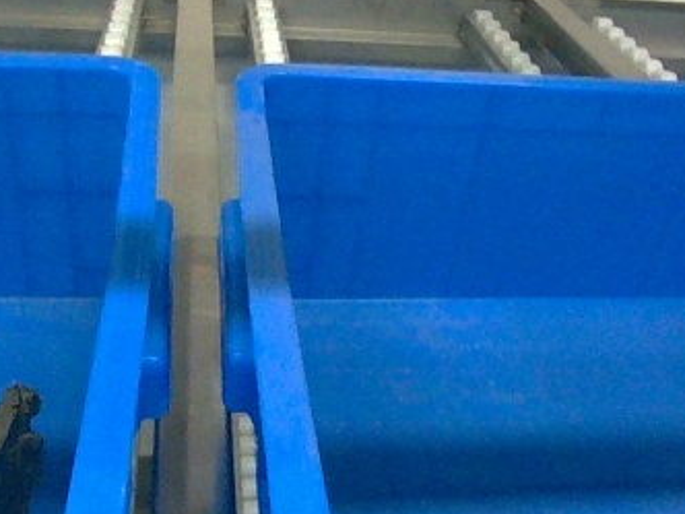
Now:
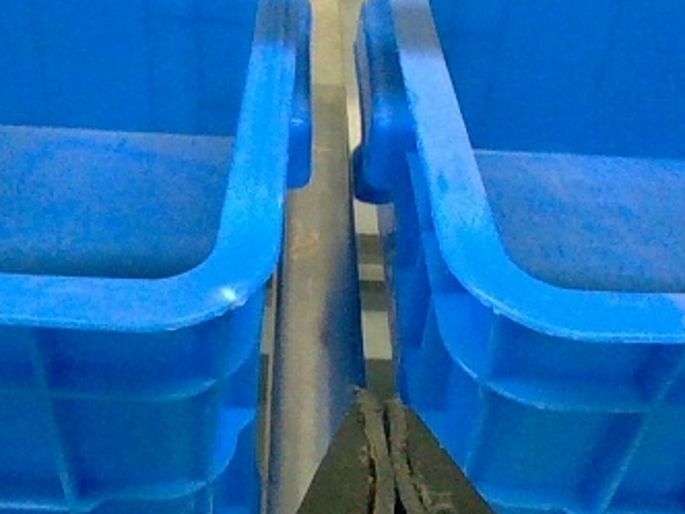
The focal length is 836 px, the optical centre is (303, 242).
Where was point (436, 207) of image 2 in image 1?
[270, 483]
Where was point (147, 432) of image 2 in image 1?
out of view
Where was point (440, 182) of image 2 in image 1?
[277, 454]
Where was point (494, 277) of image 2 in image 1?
out of view
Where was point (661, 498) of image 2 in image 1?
out of view
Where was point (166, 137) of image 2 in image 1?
[42, 301]
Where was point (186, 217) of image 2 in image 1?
[62, 392]
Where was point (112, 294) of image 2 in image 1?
out of view
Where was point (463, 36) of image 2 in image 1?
[329, 199]
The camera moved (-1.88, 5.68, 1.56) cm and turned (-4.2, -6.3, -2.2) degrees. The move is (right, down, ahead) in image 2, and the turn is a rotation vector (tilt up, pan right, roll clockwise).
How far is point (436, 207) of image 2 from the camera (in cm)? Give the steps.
In image 1: (270, 483)
Lens distortion: small
Corrected for the turn = (270, 483) rotated by (4.2, 6.3, 2.2) degrees = (354, 418)
Parallax in y = 418 - 207 = 211 px
Pixels from centre = 418 - 242 = 176 px
Depth = (focal length * move down - pixels from centre * move ahead) / parallax = (836 * 5.68 - 176 * 1.56) / 211 = (4748.48 - 274.56) / 211 = 4473.92 / 211 = 21.2 cm
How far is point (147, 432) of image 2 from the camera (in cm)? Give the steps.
In image 1: out of view, so can't triangulate
Estimated depth ~ 20.9 cm
